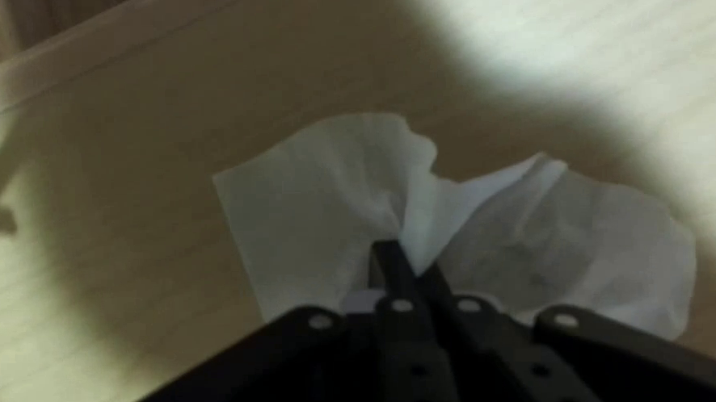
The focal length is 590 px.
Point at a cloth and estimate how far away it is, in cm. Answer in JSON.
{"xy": [303, 211], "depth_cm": 17.5}
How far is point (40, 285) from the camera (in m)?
0.196
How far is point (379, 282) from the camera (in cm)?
15.2
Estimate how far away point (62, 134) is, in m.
0.201
